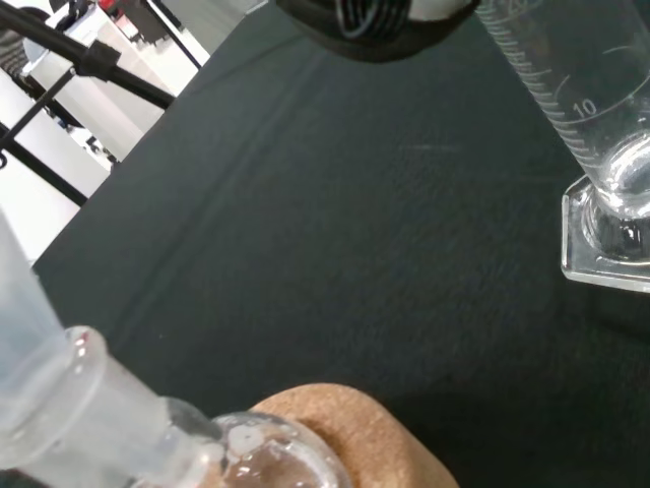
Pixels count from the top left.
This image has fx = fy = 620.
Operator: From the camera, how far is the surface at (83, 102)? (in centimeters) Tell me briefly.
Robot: 262.9 centimeters from the camera.
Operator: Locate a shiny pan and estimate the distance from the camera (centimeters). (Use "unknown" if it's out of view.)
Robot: unknown
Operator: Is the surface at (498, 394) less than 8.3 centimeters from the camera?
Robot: no
